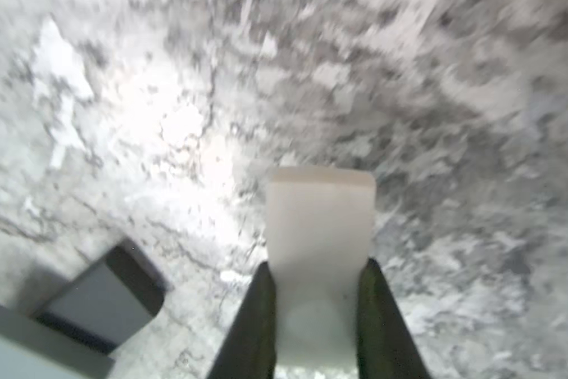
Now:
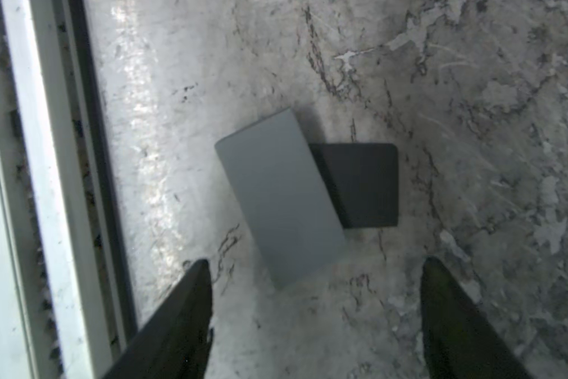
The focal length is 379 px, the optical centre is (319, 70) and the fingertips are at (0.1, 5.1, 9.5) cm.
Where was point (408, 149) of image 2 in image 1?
[139, 234]
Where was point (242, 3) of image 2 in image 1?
out of view
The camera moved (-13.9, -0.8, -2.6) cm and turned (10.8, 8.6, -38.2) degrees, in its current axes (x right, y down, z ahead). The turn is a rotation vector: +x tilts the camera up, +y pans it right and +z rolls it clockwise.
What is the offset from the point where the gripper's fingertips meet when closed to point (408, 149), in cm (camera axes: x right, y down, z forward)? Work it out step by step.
Match in image 1: (139, 234)
Lens distortion: small
With the camera's turn undone = (139, 234) rotated by (-10.8, -8.6, 38.2) degrees = (-54, 143)
Shift in x = -54 - 408 = -462 px
Pixels from centre = -54 - 319 = -373 px
Depth = (focal length * move right - pixels from centre * move ahead) / shift = (379 * (-13.9) - (-373) * (-2.6)) / (-462) = (-5268.1 - 969.8) / (-462) = -6237.9 / (-462) = 13.5 cm
Right of the camera: about 3.2 cm
Down from the camera: about 2.6 cm
From the fingertips = (right, down, depth) - fingertips = (3.2, 2.6, 13.5) - (0.1, 5.1, 9.5) = (3.1, -2.5, 4.0) cm
Is that point where the fingertips would close? no
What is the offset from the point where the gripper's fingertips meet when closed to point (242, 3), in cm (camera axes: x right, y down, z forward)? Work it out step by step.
Match in image 1: out of view, so can't triangulate
Depth: about 13.1 cm
Right of the camera = (x - centre x) * depth / focal length = (242 - 319) * 13.1 / 379 = -2.7 cm
Down from the camera = (y - centre y) * depth / focal length = (3 - 70) * 13.1 / 379 = -2.3 cm
From the fingertips = (right, down, depth) - fingertips = (-2.7, -2.3, 13.1) - (0.1, 5.1, 9.5) = (-2.8, -7.4, 3.6) cm
Is that point where the fingertips would close? no
